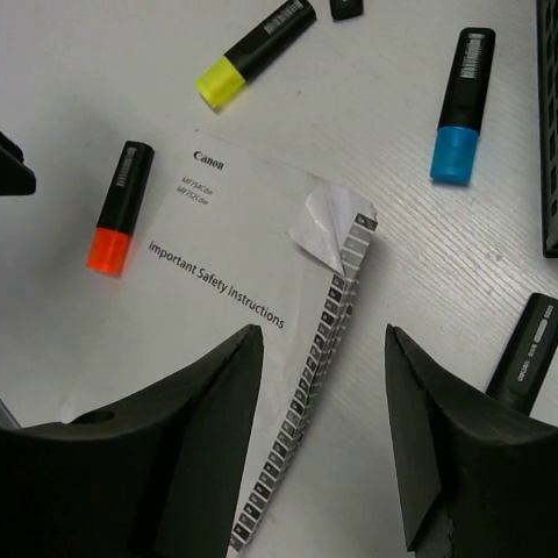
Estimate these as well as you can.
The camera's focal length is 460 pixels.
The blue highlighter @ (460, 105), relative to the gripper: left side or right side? It's right for the blue highlighter @ (460, 105).
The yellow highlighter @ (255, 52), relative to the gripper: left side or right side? It's left for the yellow highlighter @ (255, 52).
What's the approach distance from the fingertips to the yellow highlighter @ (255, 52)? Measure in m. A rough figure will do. Close to 0.26 m.
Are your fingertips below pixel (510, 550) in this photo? No.
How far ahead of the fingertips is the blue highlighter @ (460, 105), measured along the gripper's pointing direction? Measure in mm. About 194 mm.
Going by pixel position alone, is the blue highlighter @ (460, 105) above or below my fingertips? In the frame, the blue highlighter @ (460, 105) is above the fingertips.
